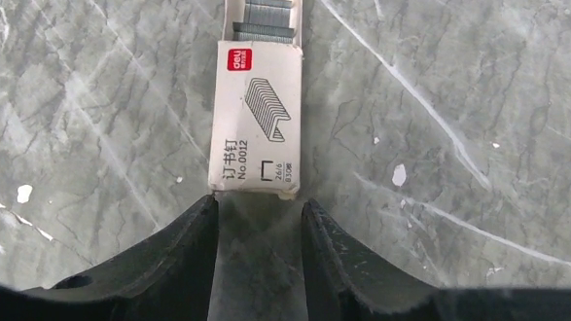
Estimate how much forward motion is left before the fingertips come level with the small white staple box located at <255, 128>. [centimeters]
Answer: 1.9
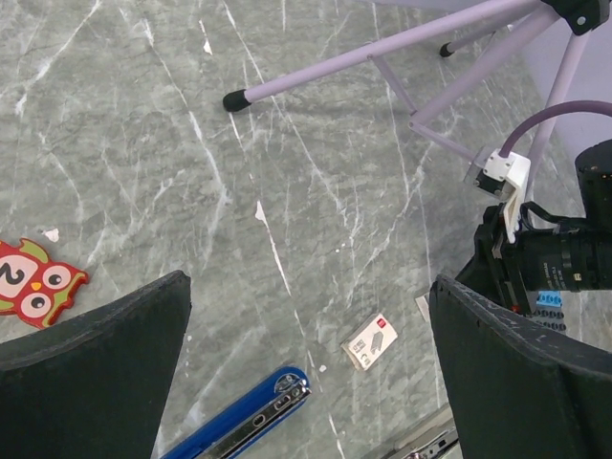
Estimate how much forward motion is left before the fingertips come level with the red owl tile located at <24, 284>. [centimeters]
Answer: 7.3
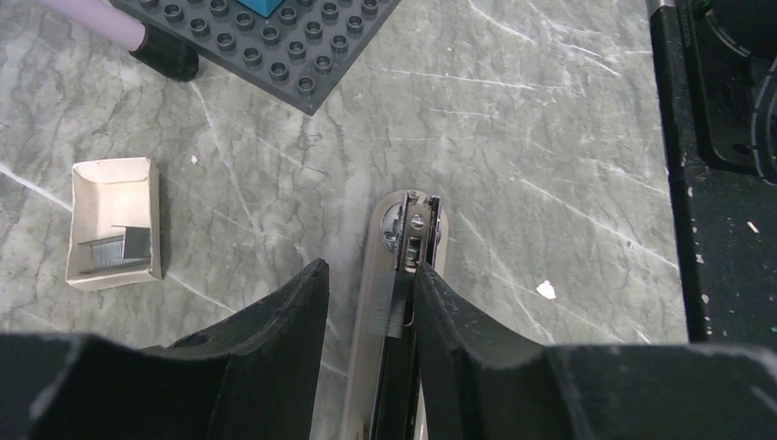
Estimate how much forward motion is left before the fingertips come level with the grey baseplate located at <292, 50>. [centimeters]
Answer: 11.9
